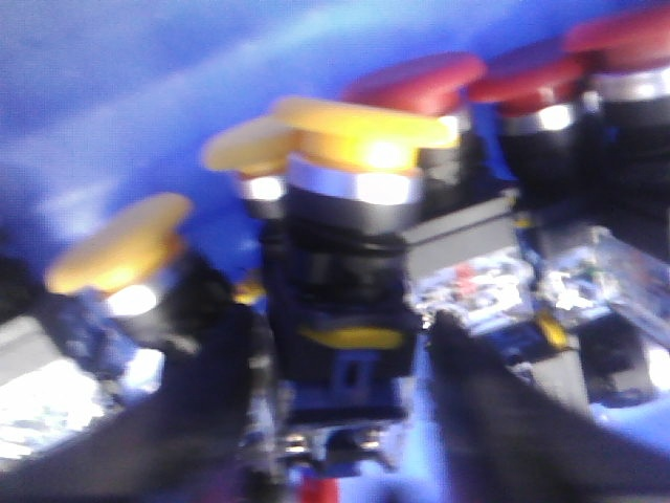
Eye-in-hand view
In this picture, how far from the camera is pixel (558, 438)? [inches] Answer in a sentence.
In camera coordinates, pixel (558, 438) has a depth of 2.7 inches.
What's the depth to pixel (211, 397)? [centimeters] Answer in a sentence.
Measured from the camera, pixel (211, 397) is 8.2 centimeters away.
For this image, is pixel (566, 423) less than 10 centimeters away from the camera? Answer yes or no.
yes
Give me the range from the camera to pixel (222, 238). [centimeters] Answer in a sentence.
Pixel (222, 238) sits 16.1 centimeters from the camera.
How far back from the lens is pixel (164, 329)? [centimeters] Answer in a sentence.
The z-distance from the camera to pixel (164, 329) is 13.2 centimeters.
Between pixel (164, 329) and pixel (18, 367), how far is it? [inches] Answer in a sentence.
The distance separating pixel (18, 367) and pixel (164, 329) is roughly 1.6 inches.
